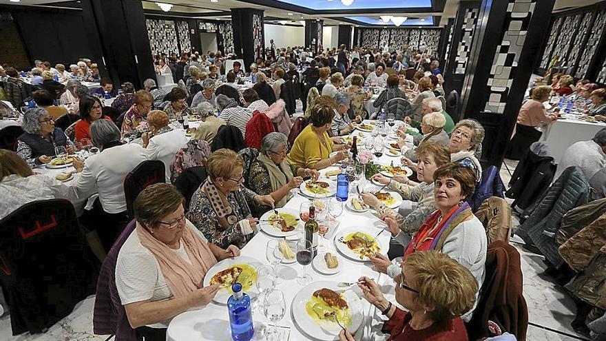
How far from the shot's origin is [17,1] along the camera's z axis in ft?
30.1

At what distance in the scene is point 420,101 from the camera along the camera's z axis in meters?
5.02

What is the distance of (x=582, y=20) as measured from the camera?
9.91 m

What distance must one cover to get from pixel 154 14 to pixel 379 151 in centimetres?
1697

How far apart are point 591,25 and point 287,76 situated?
948 cm

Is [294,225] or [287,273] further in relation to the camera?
[294,225]

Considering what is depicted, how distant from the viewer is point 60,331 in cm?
233

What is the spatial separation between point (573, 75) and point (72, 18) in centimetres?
2000

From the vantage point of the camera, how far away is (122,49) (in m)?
7.23

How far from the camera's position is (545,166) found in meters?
3.21

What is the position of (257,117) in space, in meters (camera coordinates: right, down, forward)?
(-0.59, -0.70, 3.84)

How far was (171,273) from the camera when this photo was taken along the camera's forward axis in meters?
1.47

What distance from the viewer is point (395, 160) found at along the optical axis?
3406 mm

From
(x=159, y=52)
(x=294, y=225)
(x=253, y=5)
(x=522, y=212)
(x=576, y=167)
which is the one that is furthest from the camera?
(x=159, y=52)

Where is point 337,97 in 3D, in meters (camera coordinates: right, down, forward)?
(0.56, -1.18, 4.71)

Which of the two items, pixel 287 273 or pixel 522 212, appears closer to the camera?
pixel 287 273

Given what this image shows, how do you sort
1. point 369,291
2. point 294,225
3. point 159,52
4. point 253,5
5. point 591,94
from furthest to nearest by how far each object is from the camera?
point 159,52 > point 253,5 > point 591,94 > point 294,225 > point 369,291

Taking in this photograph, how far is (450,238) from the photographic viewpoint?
1578 mm

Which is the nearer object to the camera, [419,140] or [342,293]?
[342,293]

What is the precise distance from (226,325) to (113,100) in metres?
5.83

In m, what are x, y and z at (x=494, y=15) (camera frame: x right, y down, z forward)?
(2.62, -2.12, 3.98)

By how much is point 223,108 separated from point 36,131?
237 centimetres

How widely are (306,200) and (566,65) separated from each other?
13616 millimetres
